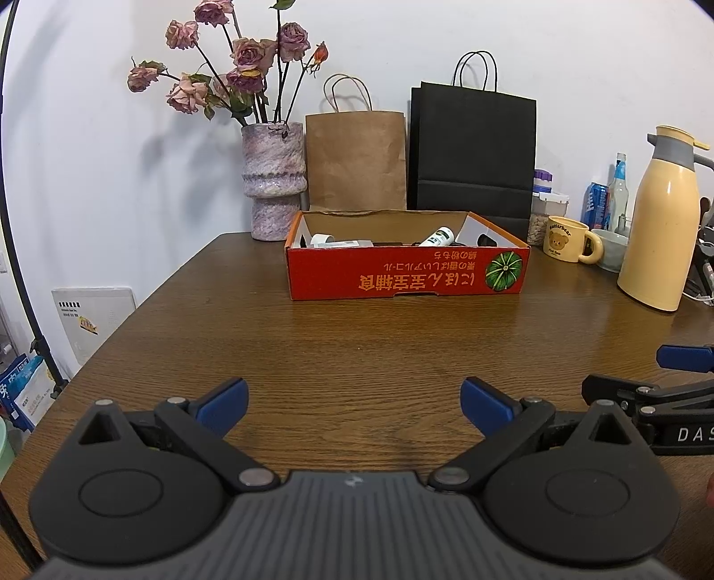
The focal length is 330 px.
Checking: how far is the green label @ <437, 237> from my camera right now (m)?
Roughly 0.47 m.
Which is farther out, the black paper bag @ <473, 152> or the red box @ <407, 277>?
The farther one is the black paper bag.
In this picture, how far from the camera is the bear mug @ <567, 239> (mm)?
Looks like 572 mm.
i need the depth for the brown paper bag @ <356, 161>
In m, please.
Depth: 0.64 m.
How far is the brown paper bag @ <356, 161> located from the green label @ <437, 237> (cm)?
My estimate is 28 cm.
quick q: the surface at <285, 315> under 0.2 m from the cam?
no
